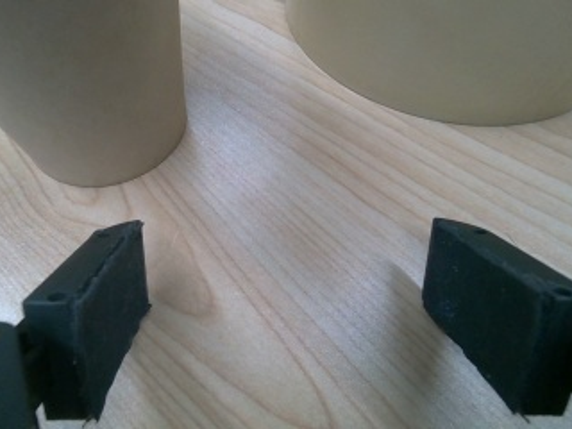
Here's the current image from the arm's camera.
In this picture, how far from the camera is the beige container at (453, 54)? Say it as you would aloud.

Twelve centimetres.

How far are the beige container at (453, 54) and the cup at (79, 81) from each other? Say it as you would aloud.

Ten centimetres.

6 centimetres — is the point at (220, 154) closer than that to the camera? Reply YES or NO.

NO.

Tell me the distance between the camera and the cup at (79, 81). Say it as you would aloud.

Eight centimetres.

